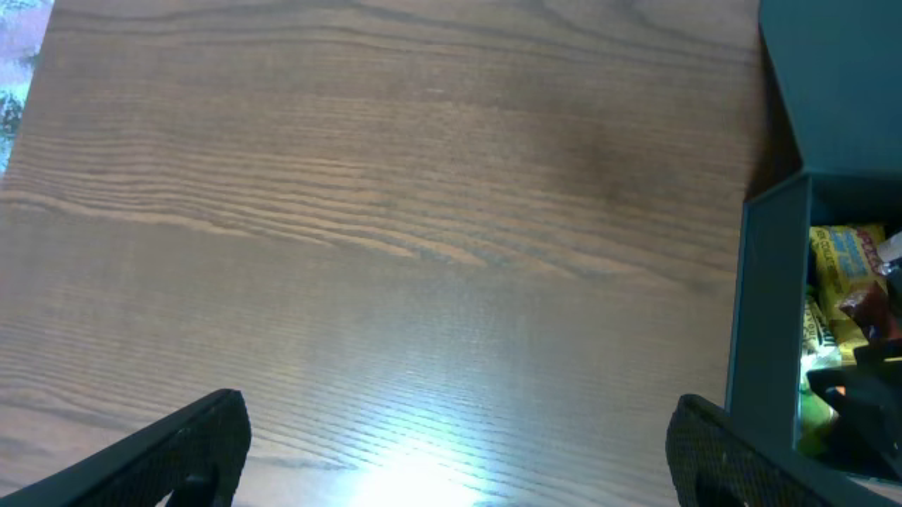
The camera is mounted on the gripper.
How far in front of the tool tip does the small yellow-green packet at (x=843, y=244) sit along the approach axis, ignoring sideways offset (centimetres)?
22.8

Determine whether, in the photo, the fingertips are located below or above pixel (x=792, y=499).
above

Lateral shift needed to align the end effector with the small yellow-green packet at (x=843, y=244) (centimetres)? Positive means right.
28.2

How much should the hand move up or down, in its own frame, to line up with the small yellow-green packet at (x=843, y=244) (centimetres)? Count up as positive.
-6.6

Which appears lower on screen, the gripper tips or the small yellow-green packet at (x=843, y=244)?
the gripper tips

